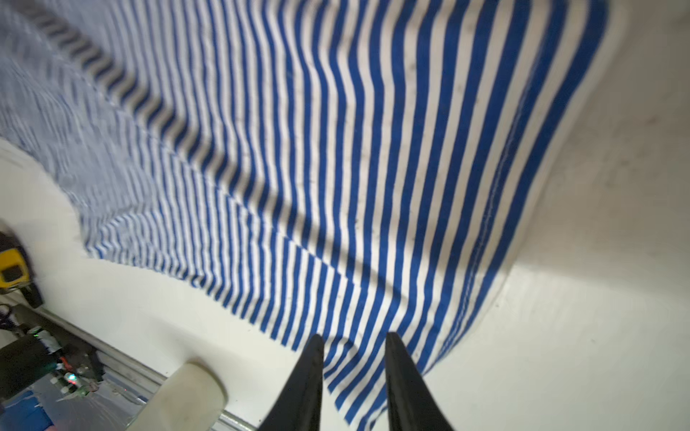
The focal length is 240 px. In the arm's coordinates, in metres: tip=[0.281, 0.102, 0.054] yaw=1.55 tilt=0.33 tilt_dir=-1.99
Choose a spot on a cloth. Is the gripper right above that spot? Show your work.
Cloth: pixel (305, 154)
Where the gripper would land: (375, 278)
Error right in the image ~ -0.039 m
Error up in the image ~ 0.064 m
Image right, in the arm's axes = (cos(yaw), sin(yaw)) = (cos(1.55), sin(1.55)) = (0.021, 1.000)
Image up, in the arm's axes = (-sin(yaw), cos(yaw)) = (-1.000, 0.021)
Move = error right * image right + error up * image up = -0.039 * (0.021, 1.000) + 0.064 * (-1.000, 0.021) = (-0.065, -0.038) m
Goal = tip + move = (0.281, 0.102) + (-0.065, -0.038) = (0.216, 0.064) m
Distance to move = sqrt((-0.065)**2 + (-0.038)**2) = 0.075 m
Lined up (within 0.02 m)? 0.075 >= 0.02, so no
